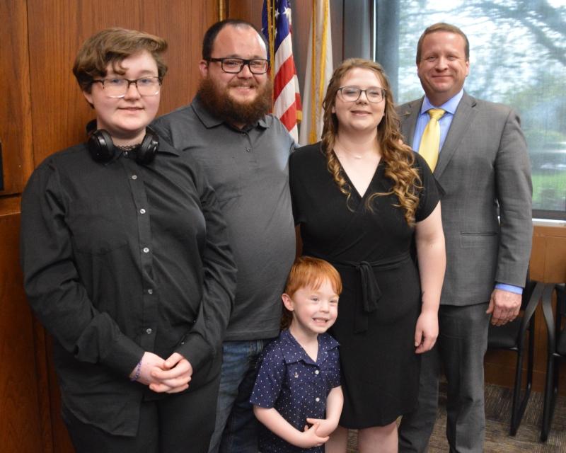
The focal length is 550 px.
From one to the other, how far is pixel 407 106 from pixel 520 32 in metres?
1.76

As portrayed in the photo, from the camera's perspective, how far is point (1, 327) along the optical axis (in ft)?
5.00

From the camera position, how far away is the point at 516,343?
298 cm

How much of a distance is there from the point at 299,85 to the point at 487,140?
5.86 ft

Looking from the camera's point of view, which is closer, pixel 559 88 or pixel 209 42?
pixel 209 42

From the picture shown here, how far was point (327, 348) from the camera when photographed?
189 cm

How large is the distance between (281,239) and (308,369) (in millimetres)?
447

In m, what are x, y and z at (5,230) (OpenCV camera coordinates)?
(-0.76, 0.01, 1.52)

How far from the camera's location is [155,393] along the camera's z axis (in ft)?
4.60

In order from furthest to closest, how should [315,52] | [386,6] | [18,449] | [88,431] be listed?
[386,6]
[315,52]
[18,449]
[88,431]

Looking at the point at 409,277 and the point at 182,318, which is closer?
the point at 182,318

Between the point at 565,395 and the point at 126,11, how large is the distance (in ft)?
10.5

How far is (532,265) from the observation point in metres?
3.39

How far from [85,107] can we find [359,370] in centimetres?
128

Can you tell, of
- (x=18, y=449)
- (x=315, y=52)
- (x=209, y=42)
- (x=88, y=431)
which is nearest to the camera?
(x=88, y=431)

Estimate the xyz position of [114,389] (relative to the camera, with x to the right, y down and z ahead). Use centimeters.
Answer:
(-41, 40, 135)

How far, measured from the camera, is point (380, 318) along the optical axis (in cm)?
190

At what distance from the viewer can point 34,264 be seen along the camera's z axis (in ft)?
4.14

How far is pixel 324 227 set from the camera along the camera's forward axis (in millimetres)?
1865

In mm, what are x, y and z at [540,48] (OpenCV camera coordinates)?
(1676, -1159, 3602)

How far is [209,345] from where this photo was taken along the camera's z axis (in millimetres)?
1456

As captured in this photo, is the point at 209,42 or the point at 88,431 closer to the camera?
the point at 88,431

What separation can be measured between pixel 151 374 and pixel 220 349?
0.25m
